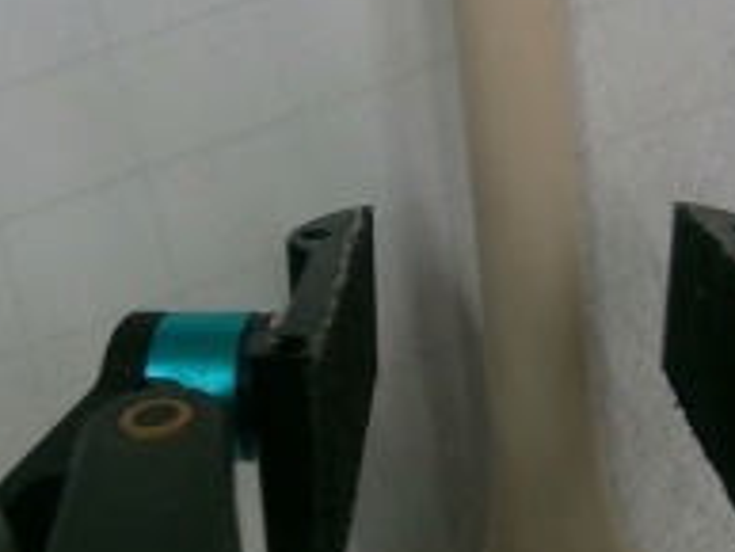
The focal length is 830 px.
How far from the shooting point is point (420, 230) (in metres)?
0.118

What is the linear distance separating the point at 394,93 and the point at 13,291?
63 millimetres

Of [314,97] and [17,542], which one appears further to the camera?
[314,97]

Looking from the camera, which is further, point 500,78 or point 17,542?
point 500,78

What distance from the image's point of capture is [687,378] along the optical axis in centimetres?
8.5

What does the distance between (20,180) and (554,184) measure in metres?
0.079

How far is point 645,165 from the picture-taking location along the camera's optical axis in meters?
0.114

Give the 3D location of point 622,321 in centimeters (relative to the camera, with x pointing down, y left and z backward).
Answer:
(0.6, -3.3, -10.4)

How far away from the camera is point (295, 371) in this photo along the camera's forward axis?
71mm

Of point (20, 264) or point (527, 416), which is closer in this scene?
point (527, 416)

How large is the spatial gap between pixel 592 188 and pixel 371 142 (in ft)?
0.106

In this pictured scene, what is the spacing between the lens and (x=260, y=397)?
0.237 ft

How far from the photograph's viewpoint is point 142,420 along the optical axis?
0.070 meters

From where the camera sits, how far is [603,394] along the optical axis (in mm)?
102

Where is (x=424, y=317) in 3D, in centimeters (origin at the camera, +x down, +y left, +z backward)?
(0.6, -0.8, -11.7)

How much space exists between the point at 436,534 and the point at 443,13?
0.074 metres

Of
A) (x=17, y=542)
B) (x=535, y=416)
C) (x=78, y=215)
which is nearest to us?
(x=17, y=542)

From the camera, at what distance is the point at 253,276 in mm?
121

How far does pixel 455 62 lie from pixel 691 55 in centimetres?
3.4

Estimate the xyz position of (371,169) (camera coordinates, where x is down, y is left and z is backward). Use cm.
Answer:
(-1.5, -0.1, -12.0)

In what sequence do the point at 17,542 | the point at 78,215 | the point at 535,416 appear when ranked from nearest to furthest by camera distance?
the point at 17,542 → the point at 535,416 → the point at 78,215

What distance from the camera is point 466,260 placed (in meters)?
0.113

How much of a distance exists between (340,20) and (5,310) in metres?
0.065
